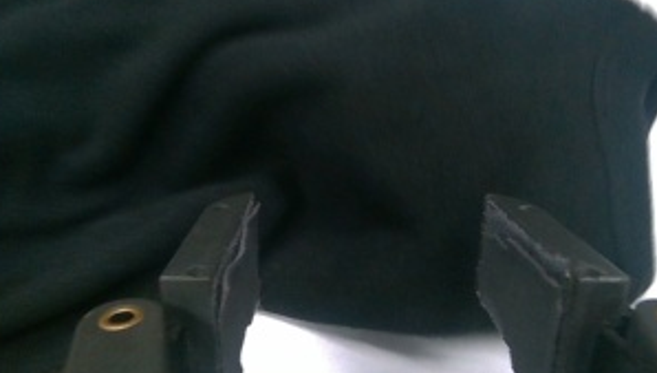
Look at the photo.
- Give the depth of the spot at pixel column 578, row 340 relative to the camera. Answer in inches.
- The camera is 2.9 inches from the spot at pixel column 578, row 340.
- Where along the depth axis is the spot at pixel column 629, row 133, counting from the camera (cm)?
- The camera is 15.6 centimeters from the spot at pixel column 629, row 133.
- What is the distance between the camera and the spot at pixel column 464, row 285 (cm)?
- It's roughly 15.7 centimeters from the lens.
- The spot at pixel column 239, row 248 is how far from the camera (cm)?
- The spot at pixel column 239, row 248 sits about 8.5 centimeters away.
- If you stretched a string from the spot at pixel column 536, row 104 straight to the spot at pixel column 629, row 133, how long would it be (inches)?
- approx 1.2 inches
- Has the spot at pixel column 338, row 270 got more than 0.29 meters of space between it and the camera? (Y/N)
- N
